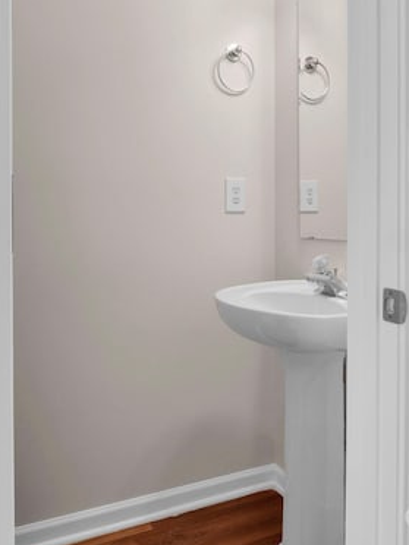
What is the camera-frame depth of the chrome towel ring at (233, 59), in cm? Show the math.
Edges: (233, 43), (233, 97)
True size across the line of sight: about 21.5 cm
Apparent size = 97 - 43 = 54 px
Focal length: about 490 px
Depth = focal length * true size / apparent size = 490 * 21.5 / 54 = 195.1 cm
